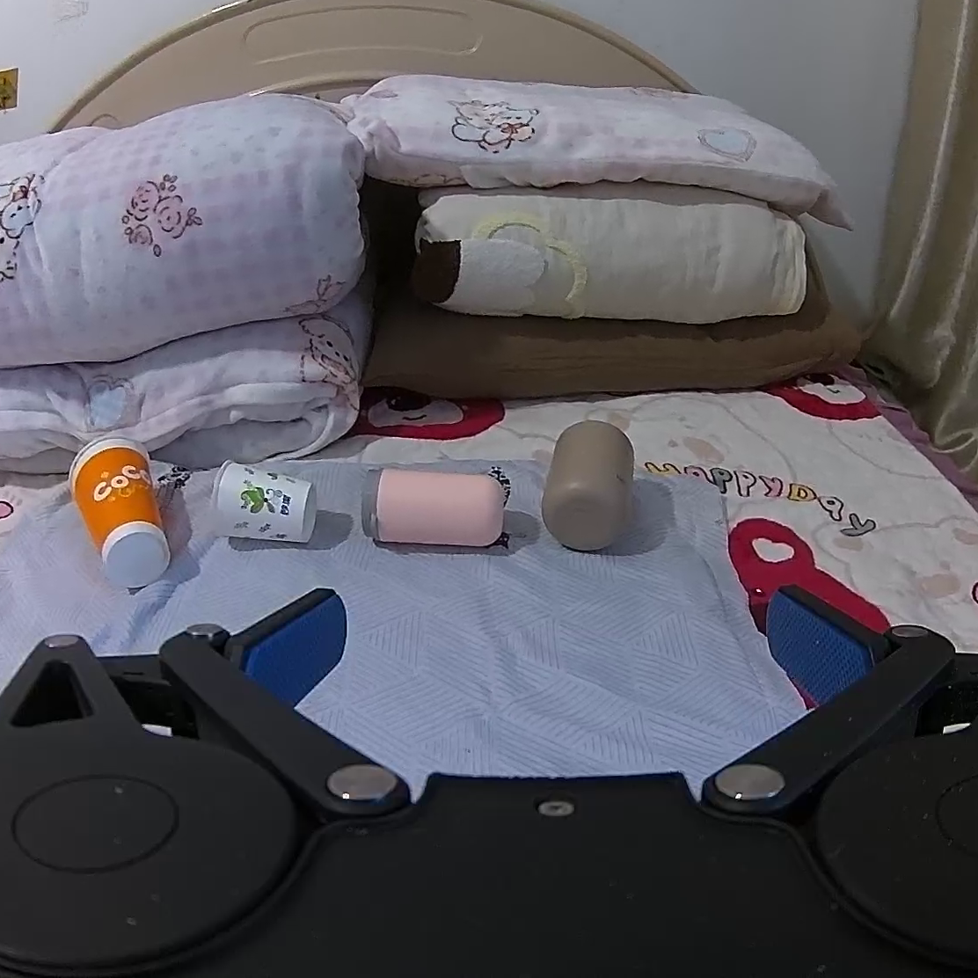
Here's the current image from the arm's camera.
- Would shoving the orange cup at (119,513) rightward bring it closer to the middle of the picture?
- Yes
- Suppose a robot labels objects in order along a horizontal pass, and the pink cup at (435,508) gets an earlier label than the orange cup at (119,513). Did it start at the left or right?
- Right
